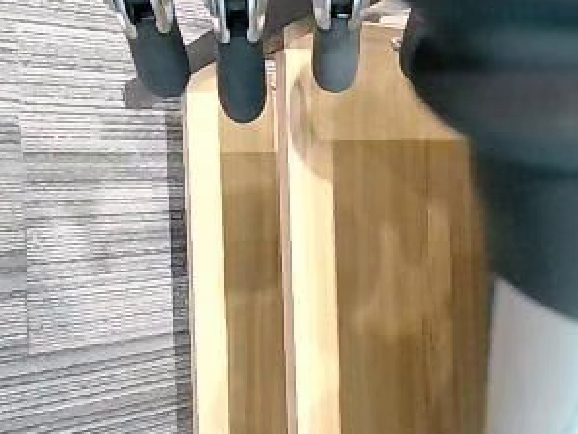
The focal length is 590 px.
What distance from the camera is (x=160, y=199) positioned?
0.565 meters

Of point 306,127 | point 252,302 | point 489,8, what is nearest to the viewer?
point 489,8

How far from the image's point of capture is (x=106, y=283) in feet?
1.776

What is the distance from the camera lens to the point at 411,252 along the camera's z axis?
35.8cm

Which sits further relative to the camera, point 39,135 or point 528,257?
point 39,135

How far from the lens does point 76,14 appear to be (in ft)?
1.711

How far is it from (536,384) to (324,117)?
265 mm

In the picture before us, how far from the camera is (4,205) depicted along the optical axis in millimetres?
494

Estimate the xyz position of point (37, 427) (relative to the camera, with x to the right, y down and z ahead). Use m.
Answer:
(-0.223, 0.186, 0.516)

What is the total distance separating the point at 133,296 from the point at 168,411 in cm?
12.2

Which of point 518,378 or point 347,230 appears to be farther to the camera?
point 347,230

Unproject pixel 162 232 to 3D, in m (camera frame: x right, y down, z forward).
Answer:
(-0.124, 0.014, 0.568)

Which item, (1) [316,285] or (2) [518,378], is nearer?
(2) [518,378]

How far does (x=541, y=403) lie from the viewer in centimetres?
6.7

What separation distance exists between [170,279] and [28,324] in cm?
13.5

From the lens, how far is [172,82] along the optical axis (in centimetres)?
17.0

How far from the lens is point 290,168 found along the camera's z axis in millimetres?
323

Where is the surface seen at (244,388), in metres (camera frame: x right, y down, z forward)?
(-0.039, 0.146, 0.506)

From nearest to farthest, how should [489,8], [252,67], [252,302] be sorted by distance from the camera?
[489,8] < [252,67] < [252,302]

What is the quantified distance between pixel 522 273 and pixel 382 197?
285mm

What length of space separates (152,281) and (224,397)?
13.7cm

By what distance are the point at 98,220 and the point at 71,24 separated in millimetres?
182

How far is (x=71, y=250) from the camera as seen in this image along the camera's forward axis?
20.63 inches
